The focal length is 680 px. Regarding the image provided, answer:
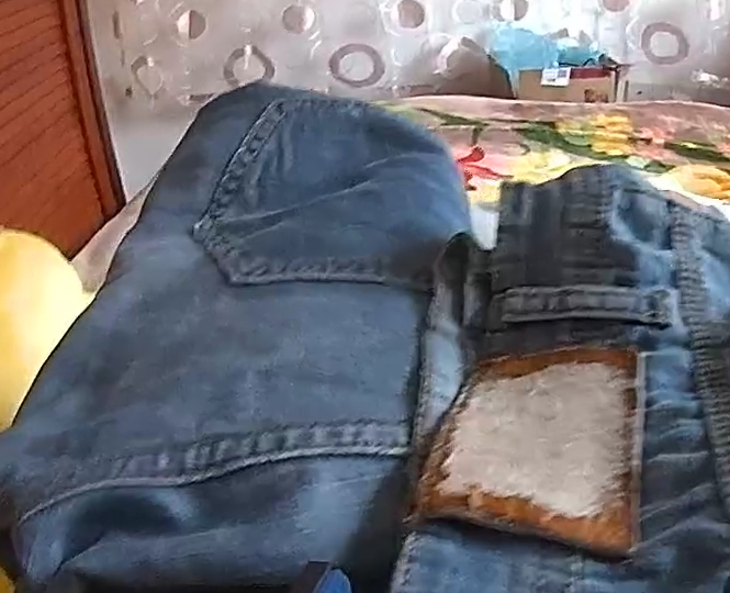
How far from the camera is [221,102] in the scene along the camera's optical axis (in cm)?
33.6

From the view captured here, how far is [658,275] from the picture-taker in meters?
0.192

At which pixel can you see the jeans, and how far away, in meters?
[663,442], 0.153 meters

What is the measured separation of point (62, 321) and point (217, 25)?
1.590 metres

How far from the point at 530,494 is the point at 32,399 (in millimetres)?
158

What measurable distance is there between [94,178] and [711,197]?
3.354 feet

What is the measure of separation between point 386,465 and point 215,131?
0.701ft

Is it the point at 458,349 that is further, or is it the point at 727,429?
the point at 458,349

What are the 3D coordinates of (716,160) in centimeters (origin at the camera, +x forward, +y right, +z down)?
(108.6, 60.6, -26.3)

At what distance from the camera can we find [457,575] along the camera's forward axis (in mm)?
133

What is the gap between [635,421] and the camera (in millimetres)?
161

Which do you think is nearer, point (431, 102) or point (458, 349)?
point (458, 349)

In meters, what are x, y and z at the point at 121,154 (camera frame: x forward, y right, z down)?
(2.116, -0.814, -0.479)

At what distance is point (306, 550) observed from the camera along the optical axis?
0.494 feet

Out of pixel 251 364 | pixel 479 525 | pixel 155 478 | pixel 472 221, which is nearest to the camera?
pixel 479 525

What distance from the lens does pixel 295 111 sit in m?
0.327

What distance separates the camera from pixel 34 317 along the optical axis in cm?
52.9

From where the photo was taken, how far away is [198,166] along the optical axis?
31.4 centimetres
